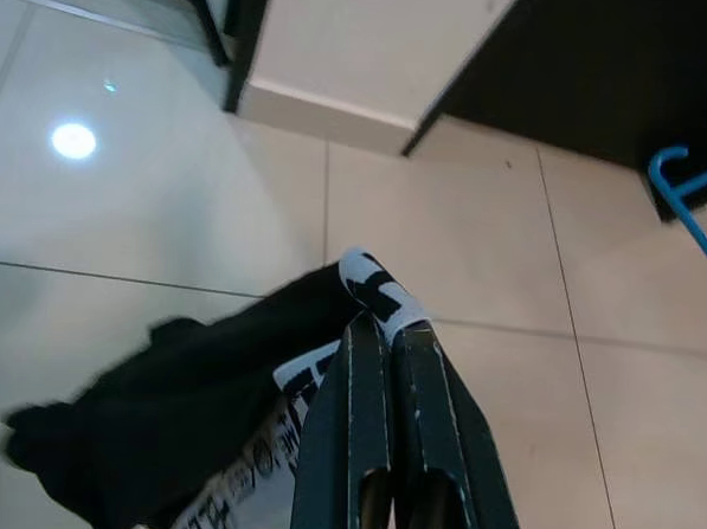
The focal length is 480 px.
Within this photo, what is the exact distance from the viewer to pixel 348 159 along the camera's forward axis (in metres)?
0.982

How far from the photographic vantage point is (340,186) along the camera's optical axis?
94.8cm

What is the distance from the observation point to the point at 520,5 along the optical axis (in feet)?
2.612

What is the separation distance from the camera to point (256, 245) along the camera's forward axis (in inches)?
33.36

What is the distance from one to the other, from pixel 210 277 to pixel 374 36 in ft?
1.699

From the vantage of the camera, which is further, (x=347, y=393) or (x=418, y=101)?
(x=418, y=101)

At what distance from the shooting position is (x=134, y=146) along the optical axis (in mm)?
835

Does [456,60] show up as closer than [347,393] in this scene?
No

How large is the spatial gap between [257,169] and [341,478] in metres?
0.876

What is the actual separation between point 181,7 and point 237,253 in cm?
54.9

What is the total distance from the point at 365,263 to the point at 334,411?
0.046 m

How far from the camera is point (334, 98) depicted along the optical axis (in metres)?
1.004

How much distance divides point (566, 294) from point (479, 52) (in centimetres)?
54.3

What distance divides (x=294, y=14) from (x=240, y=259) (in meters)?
0.434

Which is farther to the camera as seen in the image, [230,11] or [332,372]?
[230,11]

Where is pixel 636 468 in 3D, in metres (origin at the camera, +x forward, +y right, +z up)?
(0.941, 0.551, -0.397)

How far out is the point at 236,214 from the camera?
855 millimetres

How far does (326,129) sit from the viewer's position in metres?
0.986

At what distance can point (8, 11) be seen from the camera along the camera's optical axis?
2.774ft

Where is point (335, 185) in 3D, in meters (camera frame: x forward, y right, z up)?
(0.946, -0.035, 0.156)

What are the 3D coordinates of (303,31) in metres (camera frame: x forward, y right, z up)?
(0.858, -0.089, 0.418)
